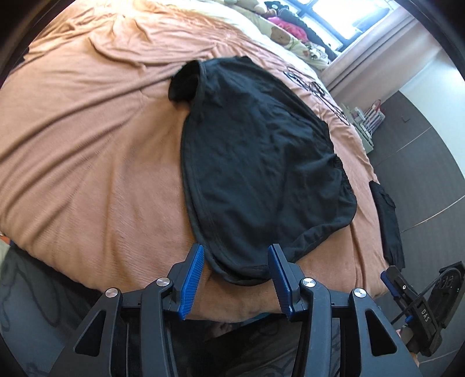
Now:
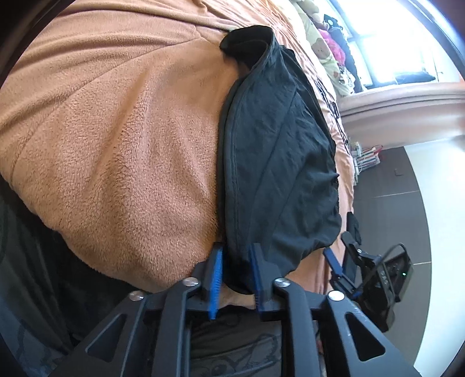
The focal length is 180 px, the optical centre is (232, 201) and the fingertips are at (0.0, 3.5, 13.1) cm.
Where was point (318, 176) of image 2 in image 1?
[309, 167]
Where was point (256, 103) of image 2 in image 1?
[210, 131]
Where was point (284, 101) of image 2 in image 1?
[238, 117]
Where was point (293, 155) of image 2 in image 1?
[270, 161]
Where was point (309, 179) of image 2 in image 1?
[299, 174]
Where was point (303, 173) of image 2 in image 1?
[290, 172]
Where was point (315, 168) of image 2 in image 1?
[305, 160]
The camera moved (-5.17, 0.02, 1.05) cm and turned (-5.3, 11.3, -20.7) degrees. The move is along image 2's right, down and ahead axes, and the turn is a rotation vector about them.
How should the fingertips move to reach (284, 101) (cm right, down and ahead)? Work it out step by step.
Match in image 1: (238, 117)
Lens distortion: too large to triangulate
Estimated depth ≈ 17.7 cm
Right of the camera ≈ 5.9 cm
Down from the camera ≈ -11.5 cm
From the fingertips = (right, down, depth) − fingertips = (5.9, -11.5, 17.7) − (0.0, 3.5, 13.1) = (5.9, -15.0, 4.6) cm
Between the fingers? no
